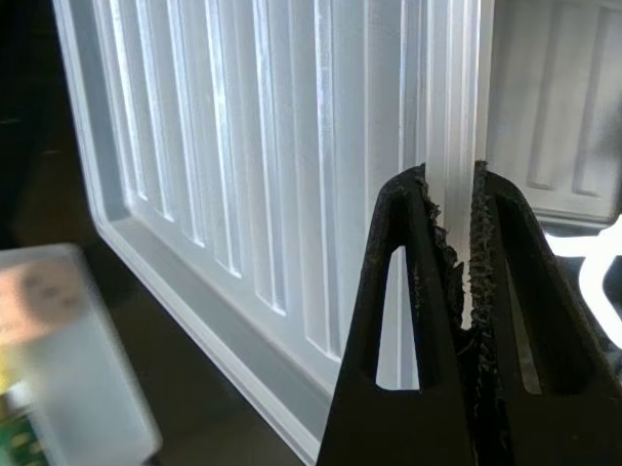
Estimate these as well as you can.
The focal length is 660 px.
closer to camera (pixel 347,57 vs pixel 156,358): pixel 347,57
pixel 255,262 camera distance (centimeters): 23.9
depth of pixel 27,390 (centimeters): 44.0
pixel 91,146 → pixel 255,262 length (centimeters): 14.8
depth of pixel 91,146 (centimeters): 34.4
pixel 316,152 camera distance (centimeters): 19.2
pixel 523,10 distance from lens (centimeters): 31.5
est. distance pixel 347,57 to pixel 156,358 (centimeters): 36.7
